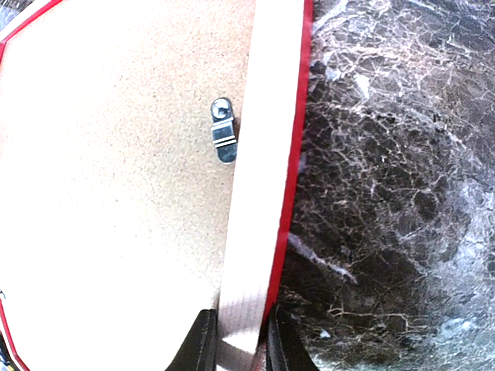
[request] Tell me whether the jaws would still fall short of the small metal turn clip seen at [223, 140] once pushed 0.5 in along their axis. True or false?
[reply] True
